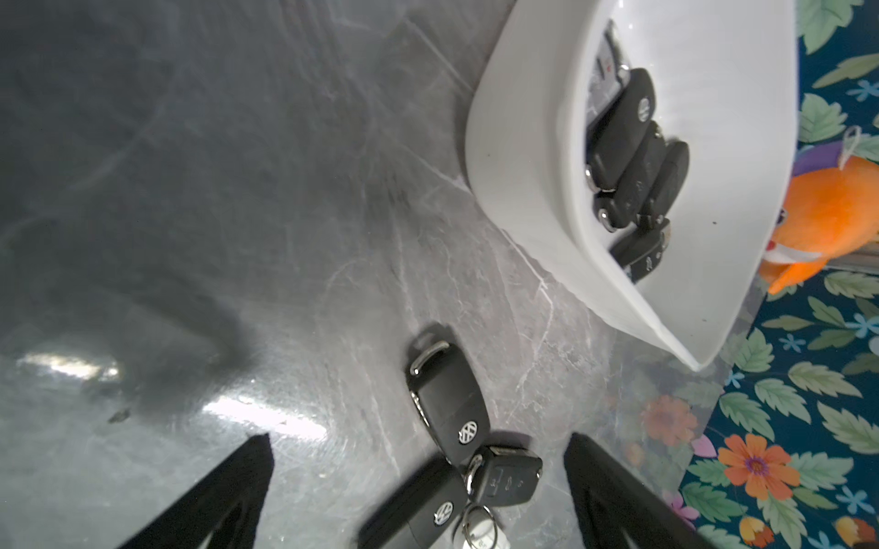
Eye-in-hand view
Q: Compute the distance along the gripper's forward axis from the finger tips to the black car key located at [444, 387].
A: 0.049 m
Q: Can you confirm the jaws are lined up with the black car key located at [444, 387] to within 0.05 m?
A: Yes
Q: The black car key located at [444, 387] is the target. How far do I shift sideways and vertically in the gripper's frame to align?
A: Right by 0.009 m, down by 0.026 m
